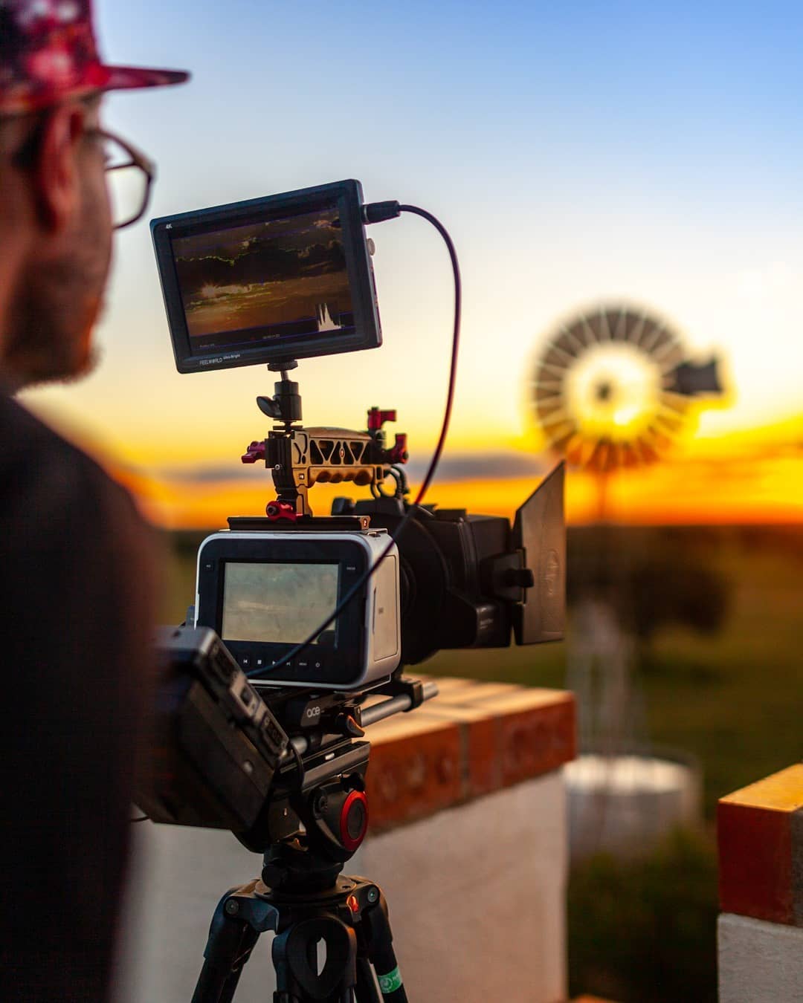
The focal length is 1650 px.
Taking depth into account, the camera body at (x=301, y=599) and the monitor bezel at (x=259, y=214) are 1.0 feet apart.
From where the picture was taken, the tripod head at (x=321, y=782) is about 3.9 feet away.
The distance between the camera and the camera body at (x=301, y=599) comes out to 4.0 feet.
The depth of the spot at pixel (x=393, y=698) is 4.3 feet.
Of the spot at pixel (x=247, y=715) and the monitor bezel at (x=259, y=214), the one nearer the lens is the spot at pixel (x=247, y=715).
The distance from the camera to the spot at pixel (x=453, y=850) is 5.6 feet.
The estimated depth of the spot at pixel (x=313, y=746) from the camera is 3.9 feet.
